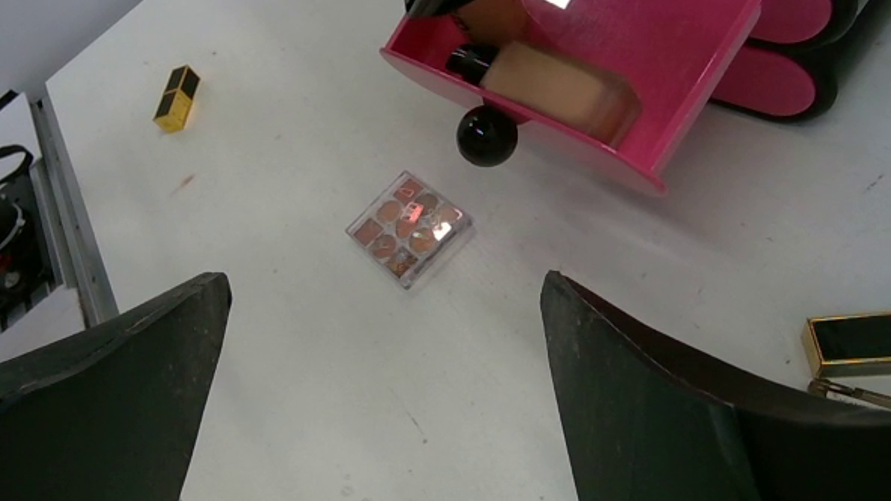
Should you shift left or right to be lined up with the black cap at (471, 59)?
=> Right
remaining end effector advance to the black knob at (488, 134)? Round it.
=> 13 cm
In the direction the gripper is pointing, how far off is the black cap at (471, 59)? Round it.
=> 18 cm
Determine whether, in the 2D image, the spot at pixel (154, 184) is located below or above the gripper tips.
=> Above
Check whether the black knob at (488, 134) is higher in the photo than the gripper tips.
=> Yes
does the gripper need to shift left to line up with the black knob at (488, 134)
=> No
